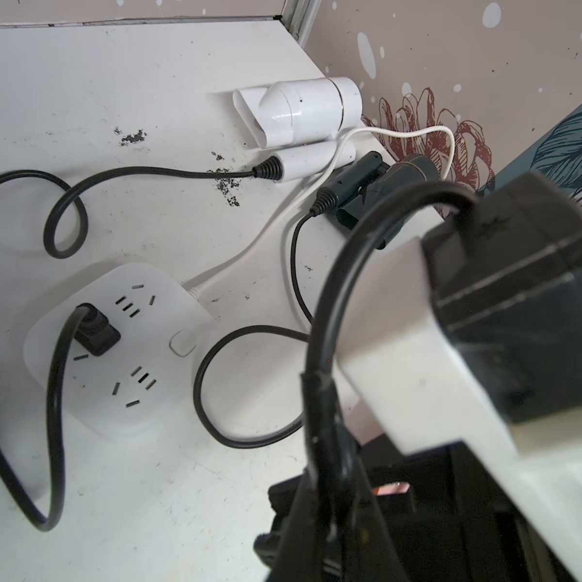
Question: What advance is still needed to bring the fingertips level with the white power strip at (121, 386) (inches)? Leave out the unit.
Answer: 3.8

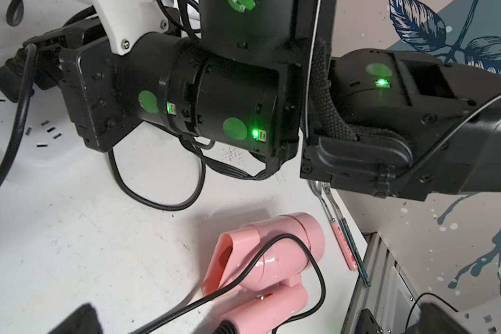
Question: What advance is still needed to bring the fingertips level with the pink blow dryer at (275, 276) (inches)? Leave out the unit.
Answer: 7.0

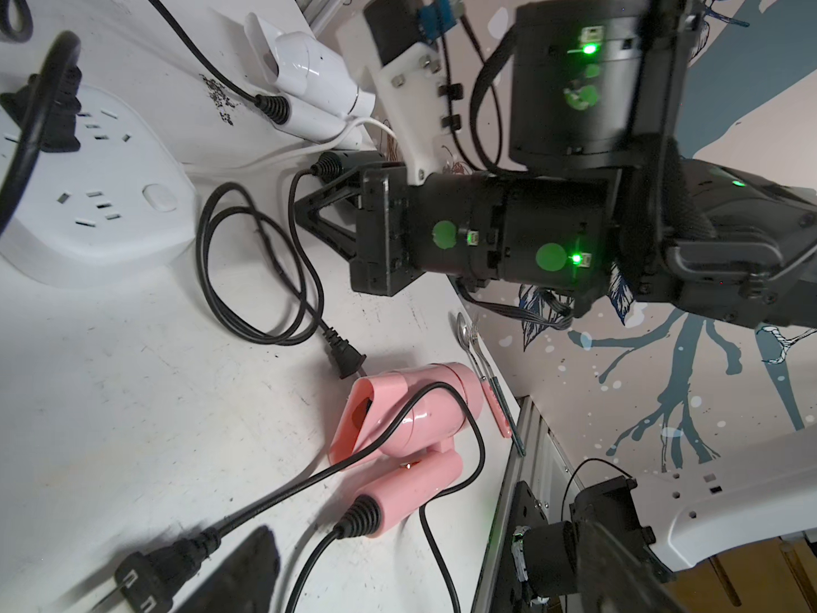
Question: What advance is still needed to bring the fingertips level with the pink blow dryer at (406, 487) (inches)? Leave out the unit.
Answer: 5.6

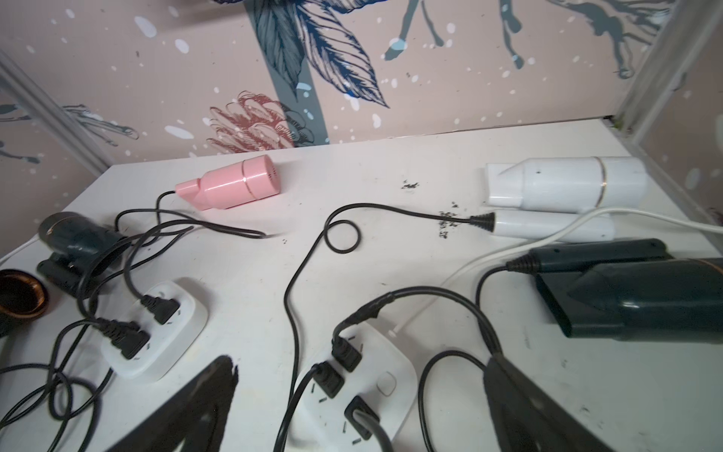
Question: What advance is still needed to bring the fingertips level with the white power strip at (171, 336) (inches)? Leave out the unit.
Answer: 5.7

